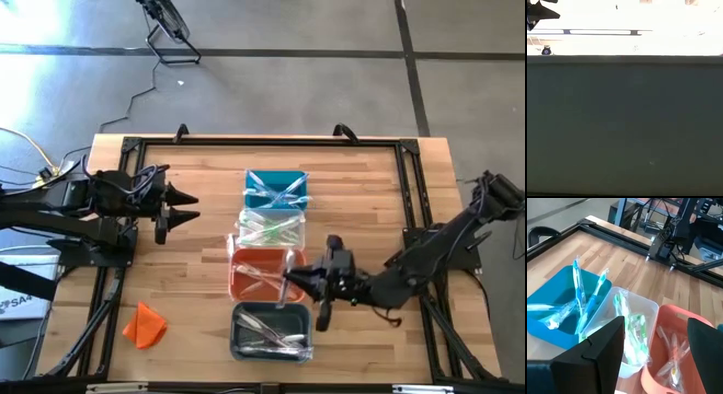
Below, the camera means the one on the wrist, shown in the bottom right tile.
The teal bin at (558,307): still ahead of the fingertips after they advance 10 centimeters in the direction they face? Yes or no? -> yes
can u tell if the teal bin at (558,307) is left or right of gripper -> My answer: left.
